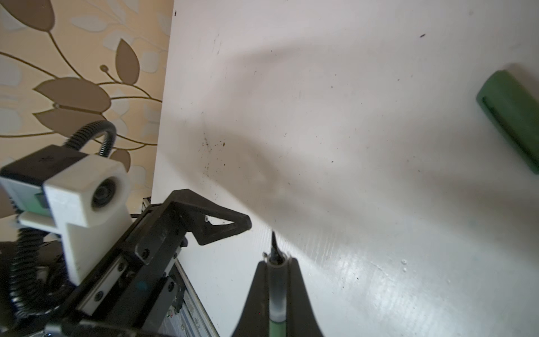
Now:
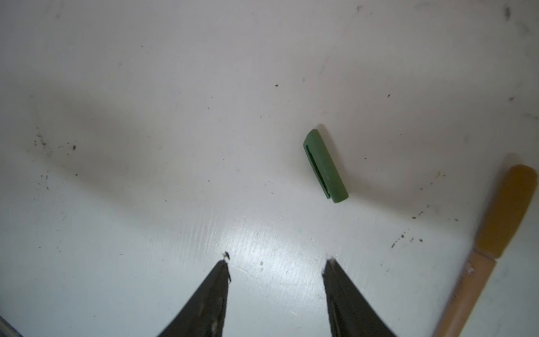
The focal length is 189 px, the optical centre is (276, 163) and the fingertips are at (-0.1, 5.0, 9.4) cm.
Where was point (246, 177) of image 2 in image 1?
[380, 153]
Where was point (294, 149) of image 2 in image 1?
[457, 109]
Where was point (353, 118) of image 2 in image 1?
out of view
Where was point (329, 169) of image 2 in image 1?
[535, 123]
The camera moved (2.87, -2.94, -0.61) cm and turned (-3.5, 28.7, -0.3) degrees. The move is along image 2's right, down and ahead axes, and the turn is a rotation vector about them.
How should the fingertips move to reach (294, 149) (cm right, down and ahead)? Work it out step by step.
Same point in image 1: (457, 109)
Lens distortion: small
Corrected for the turn = (457, 109) rotated by (3.5, -28.7, 0.3) degrees = (328, 112)
Parallax in y = 112 − 149 = -37 px
Pixels from centre = 112 − 163 = -51 px
Depth = (focal length × move down − pixels from centre × move ahead) / parallax = (189 × (-2.94) − (-51) × (-0.61)) / (-37) = (-555.66 − 31.11) / (-37) = -586.77 / (-37) = 15.9 cm
Right of the camera = (x − centre x) × depth / focal length = (294 − 276) × 15.9 / 189 = 1.5 cm
Down from the camera = (y − centre y) × depth / focal length = (149 − 163) × 15.9 / 189 = -1.2 cm
Offset = (right, down, depth) − fingertips = (1.5, -1.2, 15.9) − (-0.1, 5.0, 9.4) = (1.6, -6.2, 6.5) cm
Would closing now pinch that exact spot? no
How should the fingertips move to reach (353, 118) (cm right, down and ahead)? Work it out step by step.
Same point in image 1: out of view, so can't triangulate
Depth by eye ≈ 15.6 cm
Right of the camera ≈ 6.3 cm
Down from the camera ≈ -3.5 cm
Offset = (right, down, depth) − fingertips = (6.3, -3.5, 15.6) − (-0.1, 5.0, 9.4) = (6.4, -8.5, 6.2) cm
Would closing now pinch that exact spot? no
